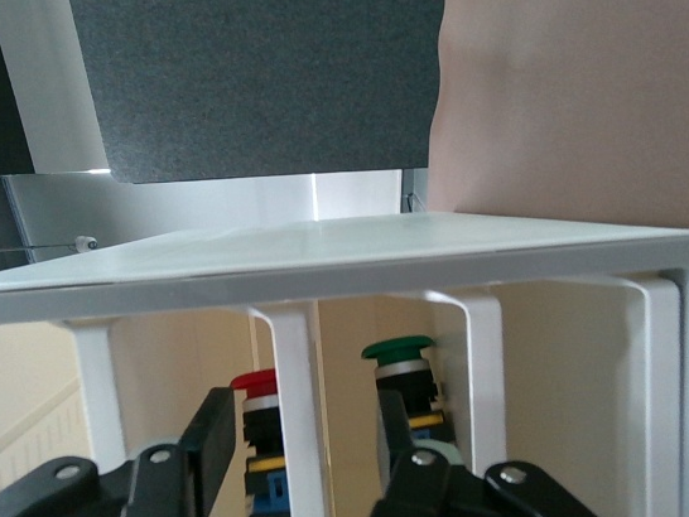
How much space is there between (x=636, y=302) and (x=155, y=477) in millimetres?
171

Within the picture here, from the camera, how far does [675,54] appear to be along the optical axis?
19.6 cm

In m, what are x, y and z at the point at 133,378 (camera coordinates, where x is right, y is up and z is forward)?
(-0.078, -0.044, 0.179)

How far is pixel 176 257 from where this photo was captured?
8.01 inches

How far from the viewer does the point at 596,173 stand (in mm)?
255

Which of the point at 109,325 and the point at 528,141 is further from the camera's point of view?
the point at 528,141

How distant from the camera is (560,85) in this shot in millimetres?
284

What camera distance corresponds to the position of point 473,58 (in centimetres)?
42.4

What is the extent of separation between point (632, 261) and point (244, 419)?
0.176 m

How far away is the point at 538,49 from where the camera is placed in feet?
1.014

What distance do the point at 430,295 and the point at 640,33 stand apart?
15.8 cm

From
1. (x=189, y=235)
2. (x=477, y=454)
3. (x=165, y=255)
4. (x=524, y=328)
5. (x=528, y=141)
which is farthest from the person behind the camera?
(x=189, y=235)

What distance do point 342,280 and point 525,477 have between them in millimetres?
77

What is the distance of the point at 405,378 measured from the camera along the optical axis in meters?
0.246

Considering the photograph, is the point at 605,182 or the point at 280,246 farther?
the point at 605,182

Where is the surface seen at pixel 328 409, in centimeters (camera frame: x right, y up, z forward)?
(-0.9, -8.1, 26.3)

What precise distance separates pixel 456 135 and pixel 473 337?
36.2 cm

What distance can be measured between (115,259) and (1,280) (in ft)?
0.203

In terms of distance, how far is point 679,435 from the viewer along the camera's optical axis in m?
0.183

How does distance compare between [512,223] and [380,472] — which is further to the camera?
[512,223]

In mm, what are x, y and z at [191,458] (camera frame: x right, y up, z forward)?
(-38, -50, 122)

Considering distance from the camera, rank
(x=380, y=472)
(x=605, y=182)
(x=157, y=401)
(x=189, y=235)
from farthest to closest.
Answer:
(x=189, y=235) → (x=605, y=182) → (x=157, y=401) → (x=380, y=472)

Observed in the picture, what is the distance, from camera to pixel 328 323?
10.21 inches
